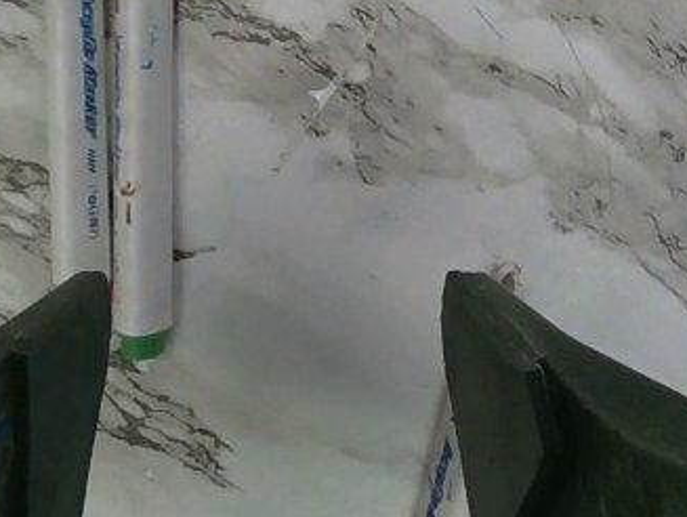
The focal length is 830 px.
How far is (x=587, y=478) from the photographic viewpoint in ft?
0.258

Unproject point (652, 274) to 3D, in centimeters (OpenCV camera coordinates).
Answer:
(7.1, 0.3, 19.4)

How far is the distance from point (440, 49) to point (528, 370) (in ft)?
0.341

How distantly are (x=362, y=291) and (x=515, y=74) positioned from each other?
0.198 ft

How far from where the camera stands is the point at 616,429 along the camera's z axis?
8.0cm

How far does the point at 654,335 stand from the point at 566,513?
123mm

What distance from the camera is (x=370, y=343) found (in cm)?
19.7

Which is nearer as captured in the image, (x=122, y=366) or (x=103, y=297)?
(x=103, y=297)

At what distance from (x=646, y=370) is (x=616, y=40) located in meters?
0.077

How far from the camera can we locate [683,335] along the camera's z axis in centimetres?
19.7

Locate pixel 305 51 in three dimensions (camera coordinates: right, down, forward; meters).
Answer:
(-0.009, -0.047, 0.183)

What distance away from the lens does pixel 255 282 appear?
0.194 m

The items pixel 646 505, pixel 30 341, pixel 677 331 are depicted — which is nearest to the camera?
pixel 646 505

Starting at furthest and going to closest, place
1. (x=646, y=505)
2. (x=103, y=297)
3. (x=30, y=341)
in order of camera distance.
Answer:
(x=103, y=297) > (x=30, y=341) > (x=646, y=505)

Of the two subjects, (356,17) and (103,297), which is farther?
(356,17)

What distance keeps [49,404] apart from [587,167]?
0.424ft

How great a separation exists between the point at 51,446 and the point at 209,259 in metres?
0.085

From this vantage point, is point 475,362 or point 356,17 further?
point 356,17

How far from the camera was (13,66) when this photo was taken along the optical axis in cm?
18.3

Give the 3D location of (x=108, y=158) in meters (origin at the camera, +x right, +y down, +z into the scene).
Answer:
(-0.053, -0.023, 0.185)

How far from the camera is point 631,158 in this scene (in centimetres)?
18.9

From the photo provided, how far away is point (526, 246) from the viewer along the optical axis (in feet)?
0.632

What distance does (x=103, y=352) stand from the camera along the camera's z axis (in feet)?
0.464
